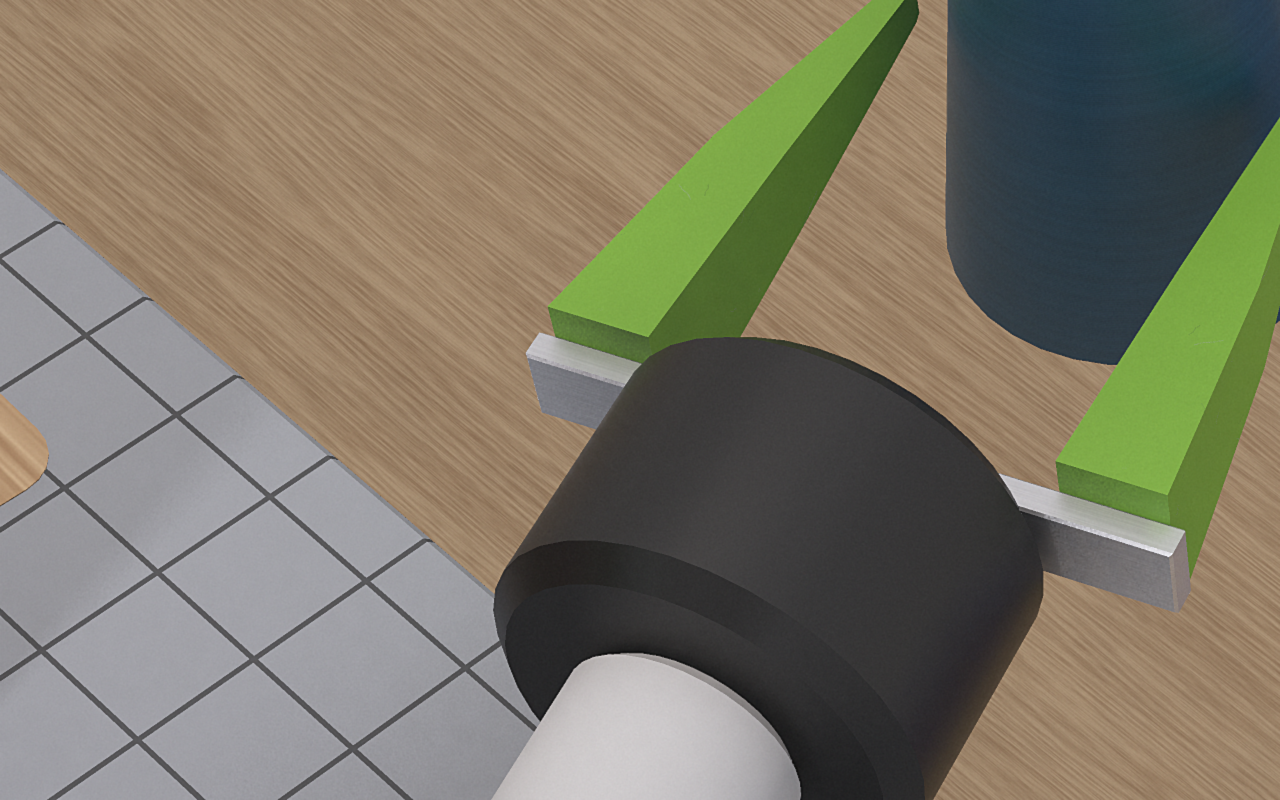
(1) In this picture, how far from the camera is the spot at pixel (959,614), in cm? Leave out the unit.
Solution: 70.1
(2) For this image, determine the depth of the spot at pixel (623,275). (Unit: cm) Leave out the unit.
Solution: 76.1
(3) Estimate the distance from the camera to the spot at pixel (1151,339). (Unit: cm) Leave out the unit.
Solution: 73.5
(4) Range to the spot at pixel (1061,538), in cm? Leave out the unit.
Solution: 72.2
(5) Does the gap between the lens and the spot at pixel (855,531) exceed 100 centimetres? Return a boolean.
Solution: false
